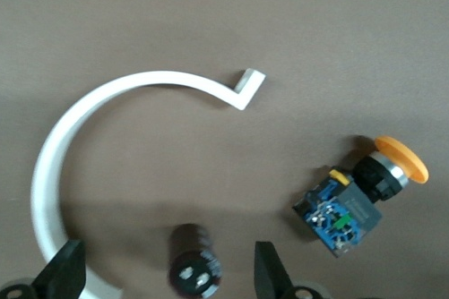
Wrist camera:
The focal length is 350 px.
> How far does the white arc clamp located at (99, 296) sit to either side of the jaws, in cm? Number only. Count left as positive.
4.6
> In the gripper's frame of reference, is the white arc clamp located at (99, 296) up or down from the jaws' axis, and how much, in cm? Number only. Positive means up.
-4.3
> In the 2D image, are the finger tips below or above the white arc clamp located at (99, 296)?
above
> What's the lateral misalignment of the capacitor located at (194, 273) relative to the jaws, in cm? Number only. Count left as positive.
-1.2
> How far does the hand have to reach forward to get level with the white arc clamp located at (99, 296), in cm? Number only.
4.7
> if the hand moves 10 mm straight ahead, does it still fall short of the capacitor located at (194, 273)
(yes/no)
yes
